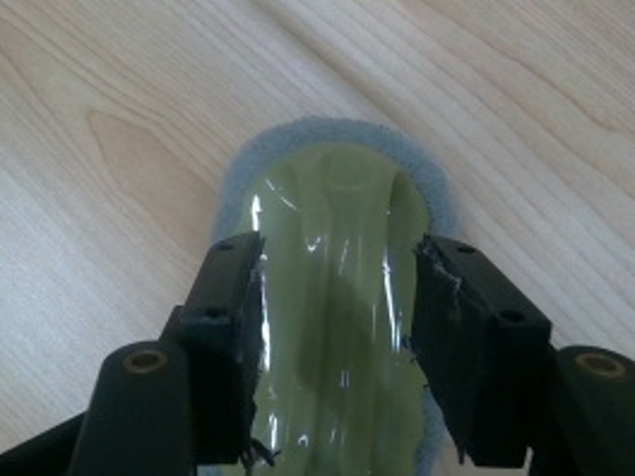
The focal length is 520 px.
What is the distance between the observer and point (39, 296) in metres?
0.181

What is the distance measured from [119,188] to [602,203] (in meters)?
0.178

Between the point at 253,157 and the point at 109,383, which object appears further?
the point at 253,157

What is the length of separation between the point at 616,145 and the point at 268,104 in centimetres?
13.2

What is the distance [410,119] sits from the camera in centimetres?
20.0

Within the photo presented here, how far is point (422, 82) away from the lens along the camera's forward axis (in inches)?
7.97

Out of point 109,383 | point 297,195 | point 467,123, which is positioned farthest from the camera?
point 467,123

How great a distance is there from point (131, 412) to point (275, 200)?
0.101 meters

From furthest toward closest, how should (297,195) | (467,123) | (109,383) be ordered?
(467,123) > (297,195) > (109,383)

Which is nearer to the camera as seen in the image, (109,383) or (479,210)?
(109,383)

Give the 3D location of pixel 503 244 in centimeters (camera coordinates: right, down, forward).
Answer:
(6.8, 0.2, 19.5)

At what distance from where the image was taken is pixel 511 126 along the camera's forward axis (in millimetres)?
202

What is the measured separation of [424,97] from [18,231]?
15.9 centimetres

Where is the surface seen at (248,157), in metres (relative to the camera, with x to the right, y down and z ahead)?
(-0.024, -0.028, 0.183)

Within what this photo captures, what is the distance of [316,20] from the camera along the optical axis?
0.670 feet

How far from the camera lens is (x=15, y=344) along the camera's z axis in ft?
0.583

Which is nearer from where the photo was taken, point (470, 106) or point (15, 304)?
point (15, 304)

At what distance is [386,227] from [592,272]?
0.092 metres

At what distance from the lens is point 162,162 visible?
19.1 centimetres

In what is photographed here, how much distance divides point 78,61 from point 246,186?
0.284 ft

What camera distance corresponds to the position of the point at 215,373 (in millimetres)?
76

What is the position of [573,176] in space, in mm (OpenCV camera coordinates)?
(95, -23, 200)

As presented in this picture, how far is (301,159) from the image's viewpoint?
159mm
